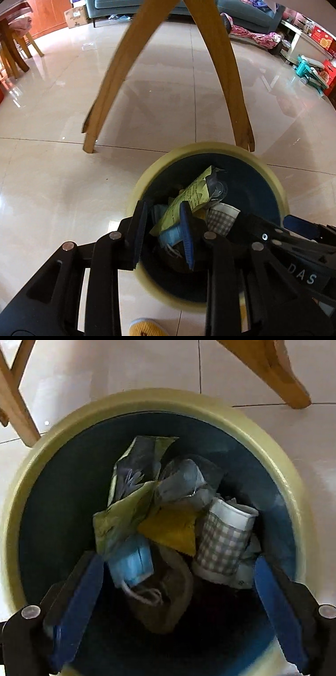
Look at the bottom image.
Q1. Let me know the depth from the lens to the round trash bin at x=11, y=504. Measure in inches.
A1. 8.2 inches.

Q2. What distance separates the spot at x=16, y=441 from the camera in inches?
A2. 21.5 inches.

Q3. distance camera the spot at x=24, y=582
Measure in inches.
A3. 8.4 inches.

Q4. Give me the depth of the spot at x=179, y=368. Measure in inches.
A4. 18.9 inches.

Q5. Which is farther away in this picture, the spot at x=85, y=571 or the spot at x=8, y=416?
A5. The spot at x=8, y=416.

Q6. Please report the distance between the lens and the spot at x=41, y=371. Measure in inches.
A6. 22.6 inches.

